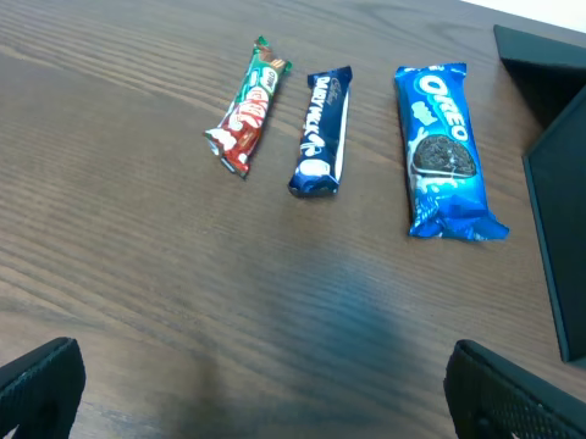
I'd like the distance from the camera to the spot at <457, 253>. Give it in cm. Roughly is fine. 27 cm
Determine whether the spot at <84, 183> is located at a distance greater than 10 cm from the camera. yep
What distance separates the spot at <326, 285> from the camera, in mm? 237 mm
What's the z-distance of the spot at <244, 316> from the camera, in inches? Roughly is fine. 9 in
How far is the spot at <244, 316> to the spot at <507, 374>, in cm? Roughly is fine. 16 cm
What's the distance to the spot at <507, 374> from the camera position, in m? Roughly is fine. 0.08 m
